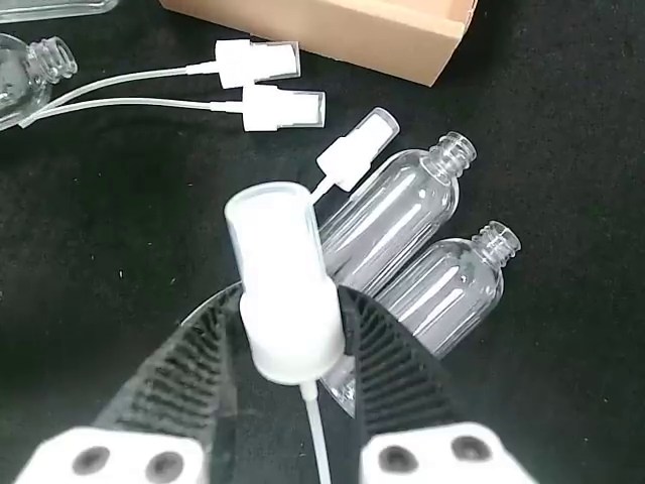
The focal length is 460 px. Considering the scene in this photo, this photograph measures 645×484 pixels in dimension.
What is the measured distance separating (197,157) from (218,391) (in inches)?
6.88

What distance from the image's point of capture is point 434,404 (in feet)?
0.297

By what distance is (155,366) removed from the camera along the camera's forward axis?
3.86 inches

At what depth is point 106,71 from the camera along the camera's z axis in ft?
0.818

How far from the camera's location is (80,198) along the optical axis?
9.62 inches

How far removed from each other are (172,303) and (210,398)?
0.158 m

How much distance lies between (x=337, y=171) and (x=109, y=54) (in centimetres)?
14.1

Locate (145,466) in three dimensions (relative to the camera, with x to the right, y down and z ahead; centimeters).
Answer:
(-2.7, 3.6, 7.3)

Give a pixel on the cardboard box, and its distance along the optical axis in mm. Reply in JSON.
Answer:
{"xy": [343, 29], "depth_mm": 209}

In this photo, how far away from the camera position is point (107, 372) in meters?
0.238

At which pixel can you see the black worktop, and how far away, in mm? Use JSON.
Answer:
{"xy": [563, 151], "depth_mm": 242}

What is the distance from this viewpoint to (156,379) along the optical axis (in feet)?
0.310

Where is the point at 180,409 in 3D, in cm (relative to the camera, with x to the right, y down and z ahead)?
(-2.6, 3.3, 8.8)

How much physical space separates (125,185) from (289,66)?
0.353 feet

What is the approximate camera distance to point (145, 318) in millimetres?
240

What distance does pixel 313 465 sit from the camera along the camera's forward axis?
0.234 meters
